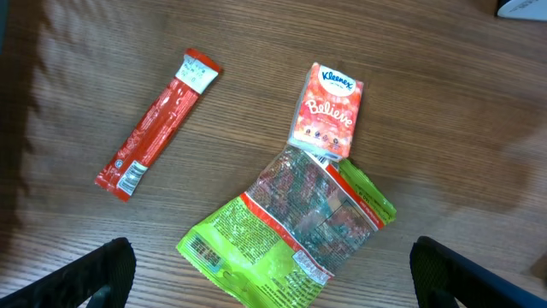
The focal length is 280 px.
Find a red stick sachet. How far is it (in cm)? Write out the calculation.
Location: (120, 175)
Edge pixels: (110, 191), (206, 56)
Apparent span = √((206 − 110)² + (191 − 56)²) = 166 px
Actual span ≈ 15.2 cm
Distance = focal length × actual span / apparent span = 280 × 15.2 / 166 = 25.6 cm
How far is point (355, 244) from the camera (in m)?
0.27
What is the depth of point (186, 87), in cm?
24.2
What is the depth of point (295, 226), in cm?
26.2
